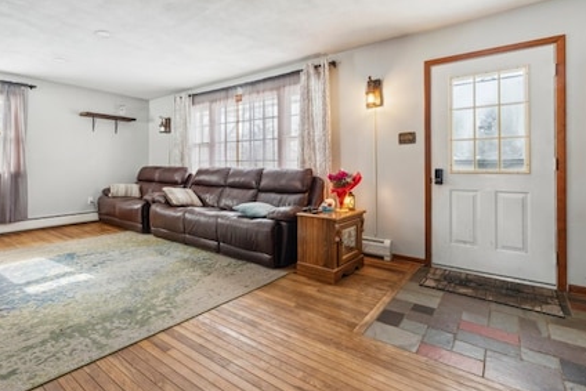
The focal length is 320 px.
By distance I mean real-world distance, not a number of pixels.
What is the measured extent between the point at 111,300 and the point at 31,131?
401cm

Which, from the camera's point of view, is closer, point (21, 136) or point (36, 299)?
point (36, 299)

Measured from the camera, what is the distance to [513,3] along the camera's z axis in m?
2.85

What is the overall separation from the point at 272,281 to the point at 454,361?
1.51m

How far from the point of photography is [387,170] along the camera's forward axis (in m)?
3.63

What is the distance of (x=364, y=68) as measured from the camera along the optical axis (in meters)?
3.72

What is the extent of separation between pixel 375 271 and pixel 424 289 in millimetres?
526

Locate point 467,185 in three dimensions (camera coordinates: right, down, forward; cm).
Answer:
(164, -11, 322)

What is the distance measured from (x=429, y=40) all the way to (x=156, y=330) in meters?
3.60

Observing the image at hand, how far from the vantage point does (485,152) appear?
10.3 feet

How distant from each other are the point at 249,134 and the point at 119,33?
86.1 inches

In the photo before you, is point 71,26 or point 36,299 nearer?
point 36,299

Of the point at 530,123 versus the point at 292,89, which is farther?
the point at 292,89

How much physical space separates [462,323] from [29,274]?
3690mm

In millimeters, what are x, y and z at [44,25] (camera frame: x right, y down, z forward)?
(-2469, -1690, 2834)

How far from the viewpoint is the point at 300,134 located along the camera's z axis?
13.5 ft

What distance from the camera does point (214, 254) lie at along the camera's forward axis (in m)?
3.63

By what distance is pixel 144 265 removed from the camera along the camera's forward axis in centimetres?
318

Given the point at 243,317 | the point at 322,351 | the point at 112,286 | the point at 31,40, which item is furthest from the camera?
the point at 31,40

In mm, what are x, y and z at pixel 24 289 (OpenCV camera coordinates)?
(-2287, 788, 2507)

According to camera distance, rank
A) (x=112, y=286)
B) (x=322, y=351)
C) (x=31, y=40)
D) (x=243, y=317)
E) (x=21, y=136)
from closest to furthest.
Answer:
(x=322, y=351) < (x=243, y=317) < (x=112, y=286) < (x=31, y=40) < (x=21, y=136)

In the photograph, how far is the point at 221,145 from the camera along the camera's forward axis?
5.17 meters

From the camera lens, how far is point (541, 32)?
9.39 ft
